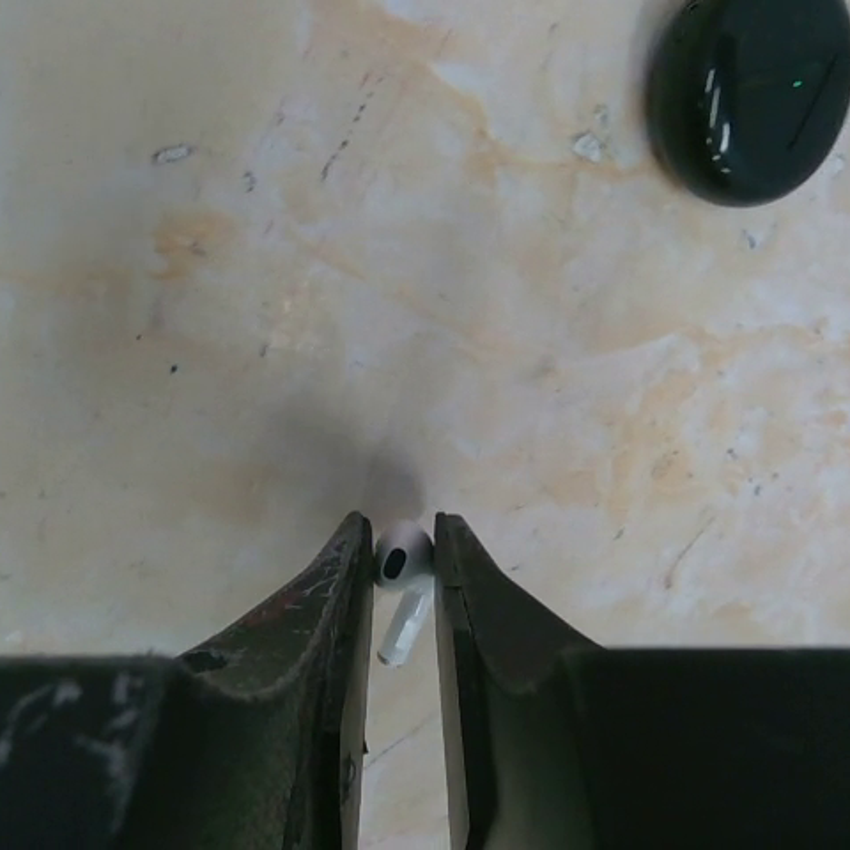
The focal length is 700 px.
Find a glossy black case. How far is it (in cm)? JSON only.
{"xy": [749, 92], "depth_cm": 14.0}
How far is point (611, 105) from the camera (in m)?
0.148
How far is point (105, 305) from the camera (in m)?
0.117
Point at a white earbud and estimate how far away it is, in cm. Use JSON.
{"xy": [404, 560], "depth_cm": 14.7}
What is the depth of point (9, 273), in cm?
11.0
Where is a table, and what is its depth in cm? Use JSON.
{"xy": [110, 301], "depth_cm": 11.7}
